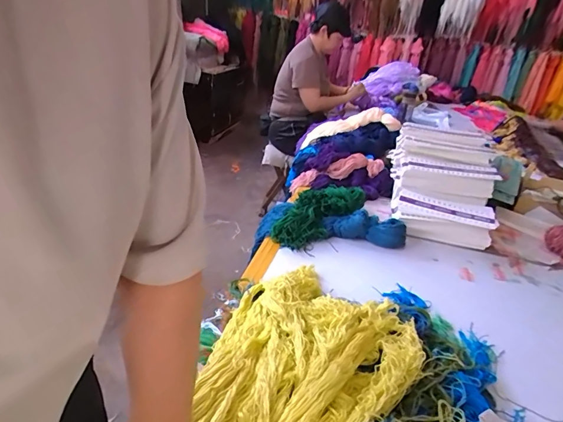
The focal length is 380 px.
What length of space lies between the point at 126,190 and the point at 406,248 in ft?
2.999

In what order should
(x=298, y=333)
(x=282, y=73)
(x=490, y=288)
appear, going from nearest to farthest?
(x=298, y=333) → (x=490, y=288) → (x=282, y=73)

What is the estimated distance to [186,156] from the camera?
0.333m

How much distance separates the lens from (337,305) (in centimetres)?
65.8

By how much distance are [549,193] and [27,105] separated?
1407 millimetres

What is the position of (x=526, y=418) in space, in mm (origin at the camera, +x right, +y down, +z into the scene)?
(388, 329, 607)

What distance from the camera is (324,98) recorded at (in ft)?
7.177

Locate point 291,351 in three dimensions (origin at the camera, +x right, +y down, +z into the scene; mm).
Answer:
(14, 207, 561)

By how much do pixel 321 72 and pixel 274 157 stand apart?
56.0 centimetres

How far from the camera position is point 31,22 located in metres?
0.173

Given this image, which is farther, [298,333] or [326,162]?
[326,162]

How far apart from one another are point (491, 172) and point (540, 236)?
0.245 metres

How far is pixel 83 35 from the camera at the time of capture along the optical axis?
0.192m

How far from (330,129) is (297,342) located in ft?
3.517

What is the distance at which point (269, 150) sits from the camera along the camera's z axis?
2.270 m

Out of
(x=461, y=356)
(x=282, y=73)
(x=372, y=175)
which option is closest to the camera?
(x=461, y=356)

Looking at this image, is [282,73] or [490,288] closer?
[490,288]

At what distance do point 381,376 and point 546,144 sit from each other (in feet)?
8.206

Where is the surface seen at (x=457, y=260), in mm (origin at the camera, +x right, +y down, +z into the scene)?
(469, 133, 1018)

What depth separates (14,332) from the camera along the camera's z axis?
183 millimetres

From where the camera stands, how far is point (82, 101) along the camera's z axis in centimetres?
19.7

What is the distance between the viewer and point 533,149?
204.7cm

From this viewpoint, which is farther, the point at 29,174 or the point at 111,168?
the point at 111,168
